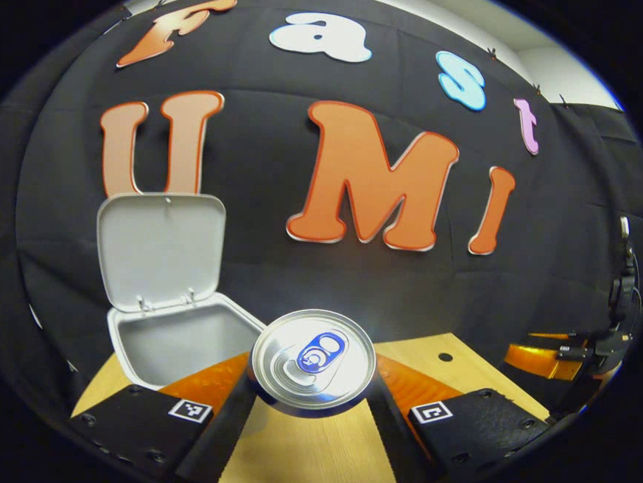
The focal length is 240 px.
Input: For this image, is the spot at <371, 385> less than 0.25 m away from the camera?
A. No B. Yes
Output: B
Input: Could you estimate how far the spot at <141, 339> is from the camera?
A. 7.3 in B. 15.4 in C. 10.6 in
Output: C
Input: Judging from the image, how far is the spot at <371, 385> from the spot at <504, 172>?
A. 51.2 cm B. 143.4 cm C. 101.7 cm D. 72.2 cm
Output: D
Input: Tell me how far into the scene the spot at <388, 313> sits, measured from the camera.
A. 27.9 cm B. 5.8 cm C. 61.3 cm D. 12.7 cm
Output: C
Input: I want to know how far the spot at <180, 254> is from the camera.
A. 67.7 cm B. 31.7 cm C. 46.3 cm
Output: B
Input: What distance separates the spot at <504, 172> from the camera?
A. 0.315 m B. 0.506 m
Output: B
